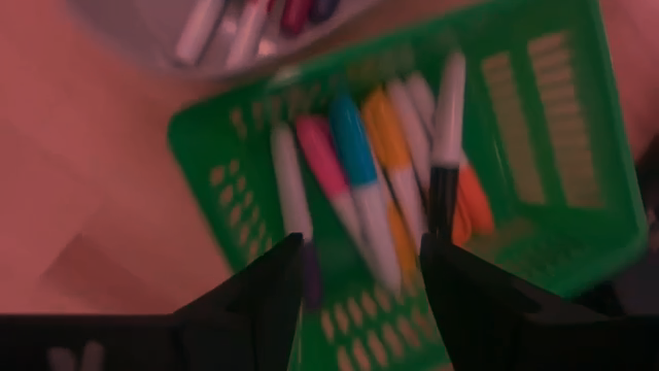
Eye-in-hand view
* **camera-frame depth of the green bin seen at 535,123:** 15cm
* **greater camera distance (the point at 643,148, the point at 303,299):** the point at 643,148
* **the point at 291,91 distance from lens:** 11cm
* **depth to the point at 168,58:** 14cm
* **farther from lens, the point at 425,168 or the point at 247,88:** the point at 425,168
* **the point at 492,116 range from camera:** 17cm
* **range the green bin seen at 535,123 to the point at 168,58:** 17cm
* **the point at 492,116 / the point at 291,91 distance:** 11cm
